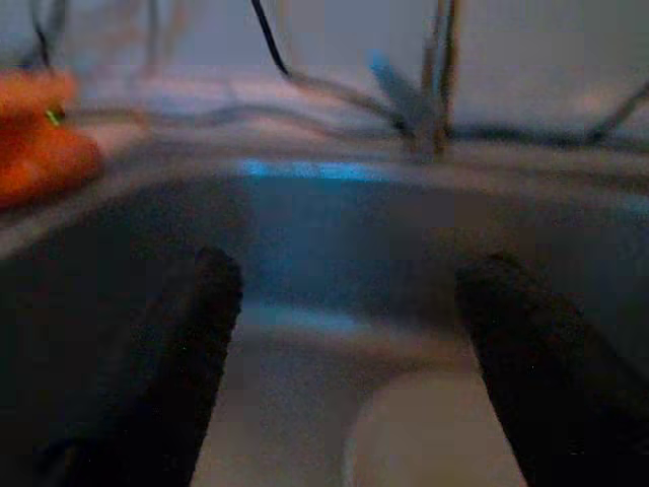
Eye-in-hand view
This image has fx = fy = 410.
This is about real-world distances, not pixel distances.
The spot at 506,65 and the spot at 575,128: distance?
About 8.1 cm
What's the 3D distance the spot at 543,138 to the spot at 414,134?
About 11.7 cm
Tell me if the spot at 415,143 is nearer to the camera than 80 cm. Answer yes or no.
Yes
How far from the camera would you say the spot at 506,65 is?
About 34.4 cm
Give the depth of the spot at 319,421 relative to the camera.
About 32.2 cm
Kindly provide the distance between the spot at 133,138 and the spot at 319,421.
About 28.9 cm
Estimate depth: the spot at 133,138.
About 36.0 cm
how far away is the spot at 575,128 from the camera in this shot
About 34.8 cm
